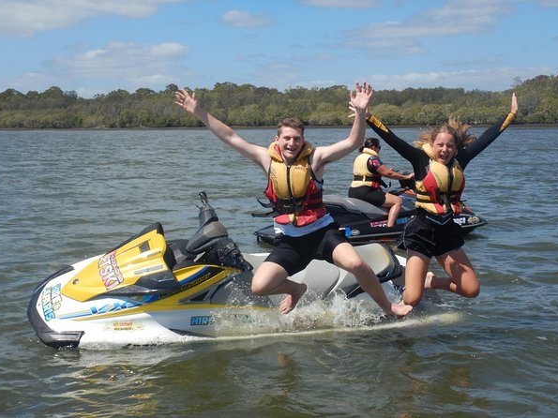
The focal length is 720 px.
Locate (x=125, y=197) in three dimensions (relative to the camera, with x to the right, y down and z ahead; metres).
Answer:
(-3.56, -0.27, 16.63)

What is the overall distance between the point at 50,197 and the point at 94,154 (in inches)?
848

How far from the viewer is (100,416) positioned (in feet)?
15.4

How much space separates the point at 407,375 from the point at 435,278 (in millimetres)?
1326

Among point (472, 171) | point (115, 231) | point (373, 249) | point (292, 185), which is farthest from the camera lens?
point (472, 171)

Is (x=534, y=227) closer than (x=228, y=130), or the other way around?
(x=228, y=130)

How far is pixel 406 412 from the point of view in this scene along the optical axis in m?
4.75

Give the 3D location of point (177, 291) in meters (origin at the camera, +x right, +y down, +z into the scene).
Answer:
(-0.82, 0.67, 5.79)

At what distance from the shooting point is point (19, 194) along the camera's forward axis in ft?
56.0

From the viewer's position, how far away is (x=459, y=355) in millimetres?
5791

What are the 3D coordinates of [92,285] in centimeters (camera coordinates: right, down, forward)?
(-150, 61, 576)

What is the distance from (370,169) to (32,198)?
9184 mm

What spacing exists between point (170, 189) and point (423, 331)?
41.5ft

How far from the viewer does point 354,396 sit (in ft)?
16.4

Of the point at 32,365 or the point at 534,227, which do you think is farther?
the point at 534,227

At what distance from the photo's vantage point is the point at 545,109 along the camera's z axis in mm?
73482

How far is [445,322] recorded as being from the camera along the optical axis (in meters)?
6.63

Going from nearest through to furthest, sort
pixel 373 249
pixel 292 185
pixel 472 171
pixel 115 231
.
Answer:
pixel 292 185 < pixel 373 249 < pixel 115 231 < pixel 472 171

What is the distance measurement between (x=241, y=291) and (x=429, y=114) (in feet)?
245

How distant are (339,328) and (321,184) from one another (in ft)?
4.69

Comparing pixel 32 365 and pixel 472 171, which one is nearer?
pixel 32 365

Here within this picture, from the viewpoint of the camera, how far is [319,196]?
5.62 m

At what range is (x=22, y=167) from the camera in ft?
88.2
